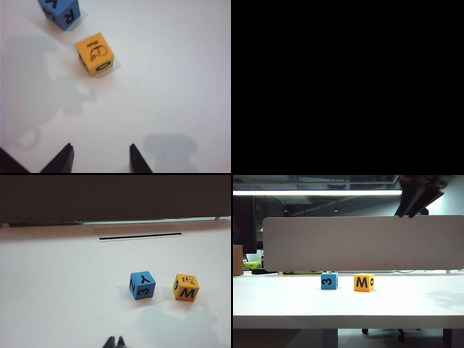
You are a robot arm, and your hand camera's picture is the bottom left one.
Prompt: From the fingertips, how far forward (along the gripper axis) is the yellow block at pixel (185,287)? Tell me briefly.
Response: Approx. 32.9 cm.

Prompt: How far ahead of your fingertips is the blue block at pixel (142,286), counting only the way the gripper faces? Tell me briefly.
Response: Approx. 31.8 cm.

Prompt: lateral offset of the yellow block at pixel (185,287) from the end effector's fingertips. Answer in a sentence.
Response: That's 13.3 cm to the right.

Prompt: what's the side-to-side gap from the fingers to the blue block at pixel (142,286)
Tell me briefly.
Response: Approximately 2.5 cm to the right.

